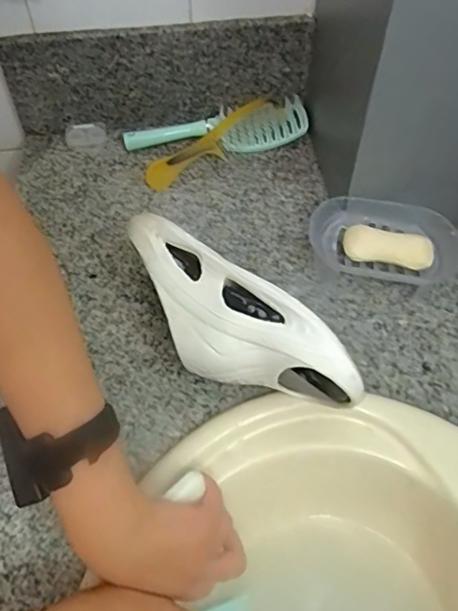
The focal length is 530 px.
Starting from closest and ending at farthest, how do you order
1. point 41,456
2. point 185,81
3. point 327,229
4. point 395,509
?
point 41,456, point 395,509, point 327,229, point 185,81

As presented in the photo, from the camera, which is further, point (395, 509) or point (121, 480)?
point (395, 509)

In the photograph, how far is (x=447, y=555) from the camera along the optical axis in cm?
50.1

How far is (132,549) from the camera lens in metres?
0.38

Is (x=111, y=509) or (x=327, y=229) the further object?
(x=327, y=229)

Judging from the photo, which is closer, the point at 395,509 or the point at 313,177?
the point at 395,509

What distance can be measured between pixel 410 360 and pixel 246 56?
418mm

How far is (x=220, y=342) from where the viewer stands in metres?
0.46

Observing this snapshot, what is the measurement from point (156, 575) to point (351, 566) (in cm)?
21.2

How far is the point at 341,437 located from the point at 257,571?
0.471 feet

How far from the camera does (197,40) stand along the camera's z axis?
2.064ft

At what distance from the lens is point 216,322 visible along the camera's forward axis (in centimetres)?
46.2

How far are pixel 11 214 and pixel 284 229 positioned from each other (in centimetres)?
38.5

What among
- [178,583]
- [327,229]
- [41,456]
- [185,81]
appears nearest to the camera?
[41,456]

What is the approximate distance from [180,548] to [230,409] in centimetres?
14.3

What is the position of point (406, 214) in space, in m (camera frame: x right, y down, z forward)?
(0.194, -0.102, 0.592)

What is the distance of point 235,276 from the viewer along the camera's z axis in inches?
18.79

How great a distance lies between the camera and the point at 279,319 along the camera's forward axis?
17.57 inches

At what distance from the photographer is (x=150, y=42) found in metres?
0.62

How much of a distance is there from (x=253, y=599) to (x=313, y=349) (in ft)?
0.81

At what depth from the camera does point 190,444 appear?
50.3cm

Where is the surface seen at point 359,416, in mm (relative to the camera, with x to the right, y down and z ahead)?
(117, 98, 518)

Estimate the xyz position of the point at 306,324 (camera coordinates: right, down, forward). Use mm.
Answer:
(61, 13, 435)
